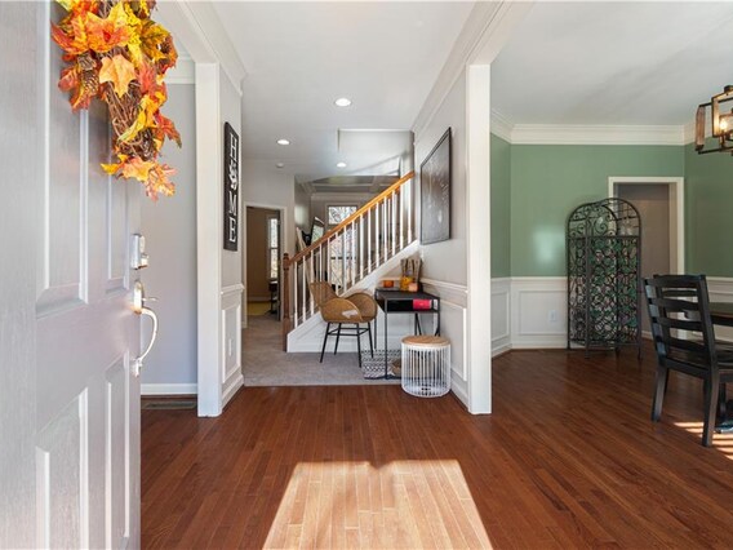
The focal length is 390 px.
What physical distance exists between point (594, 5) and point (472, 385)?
105 inches

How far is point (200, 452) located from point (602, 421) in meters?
2.60

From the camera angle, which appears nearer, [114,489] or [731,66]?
[114,489]

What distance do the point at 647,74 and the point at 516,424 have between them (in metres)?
3.36

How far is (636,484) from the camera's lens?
6.39 feet

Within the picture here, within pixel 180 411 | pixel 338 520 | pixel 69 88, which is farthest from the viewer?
pixel 180 411

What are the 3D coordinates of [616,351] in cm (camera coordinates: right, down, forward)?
(292, 90, 466)

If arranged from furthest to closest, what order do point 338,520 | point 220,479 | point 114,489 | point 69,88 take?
point 220,479 > point 338,520 > point 114,489 > point 69,88

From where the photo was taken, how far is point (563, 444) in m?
2.36

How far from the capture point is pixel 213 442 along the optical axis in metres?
2.35

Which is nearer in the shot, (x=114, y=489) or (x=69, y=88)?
(x=69, y=88)

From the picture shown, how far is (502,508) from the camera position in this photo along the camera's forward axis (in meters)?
1.75

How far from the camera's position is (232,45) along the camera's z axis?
2.94 meters

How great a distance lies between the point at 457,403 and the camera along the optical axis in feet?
10.0

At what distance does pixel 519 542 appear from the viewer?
1.54 metres

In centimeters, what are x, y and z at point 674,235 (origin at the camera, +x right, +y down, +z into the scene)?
(398, -51, 518)

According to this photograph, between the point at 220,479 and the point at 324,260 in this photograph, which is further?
the point at 324,260

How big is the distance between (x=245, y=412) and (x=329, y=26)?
2.78m

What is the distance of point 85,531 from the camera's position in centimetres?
85

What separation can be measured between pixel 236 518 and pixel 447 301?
236cm

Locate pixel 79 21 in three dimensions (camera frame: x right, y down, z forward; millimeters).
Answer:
(-555, -490, 744)

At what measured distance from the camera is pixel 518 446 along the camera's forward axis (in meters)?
2.34

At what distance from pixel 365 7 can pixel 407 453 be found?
2730mm
